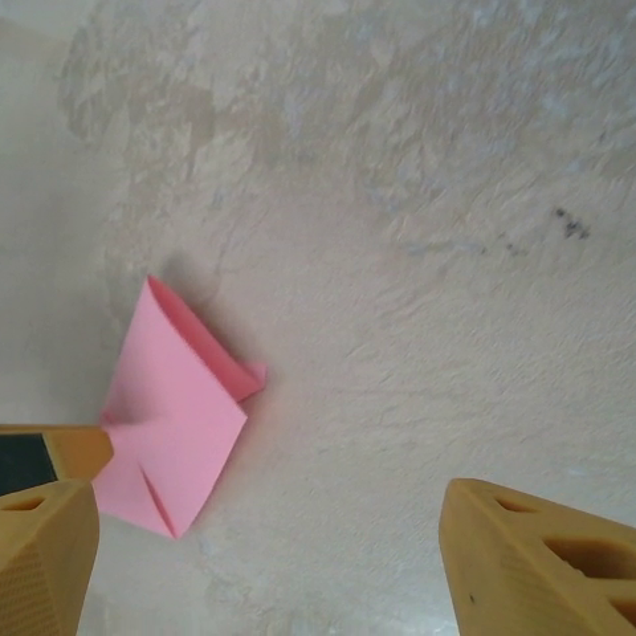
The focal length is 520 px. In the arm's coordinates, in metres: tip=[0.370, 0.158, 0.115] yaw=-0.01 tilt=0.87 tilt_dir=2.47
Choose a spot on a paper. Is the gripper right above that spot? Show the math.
Paper: at (172, 418)
Spot straight below the gripper: (487, 424)
Offset right in the image: about -0.153 m
Offset up in the image: about -0.016 m
Image right, in the arm's axes = (cos(yaw), sin(yaw)) = (cos(-0.01), sin(-0.01)) = (1.000, -0.010)
Image up, in the arm's axes = (-sin(yaw), cos(yaw)) = (0.010, 1.000)
Move = offset right * image right + offset up * image up = -0.153 * (1.000, -0.010) + (-0.016) * (0.010, 1.000) = (-0.153, -0.014) m
Target = tip + move = (0.370, 0.158) + (-0.153, -0.014) = (0.217, 0.144) m
Length of the move = sqrt((-0.153)^2 + (-0.014)^2) = 0.154 m
Lined up (within 0.02 m)? 0.154 >= 0.02, so no
